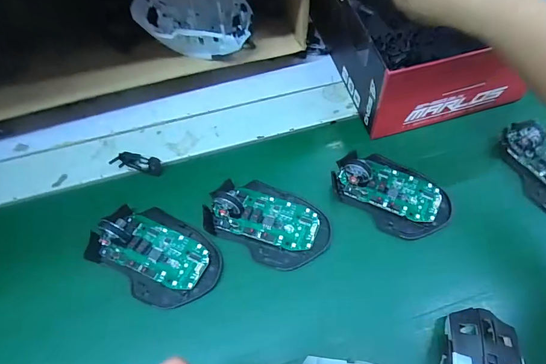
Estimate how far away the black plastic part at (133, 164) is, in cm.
34.5
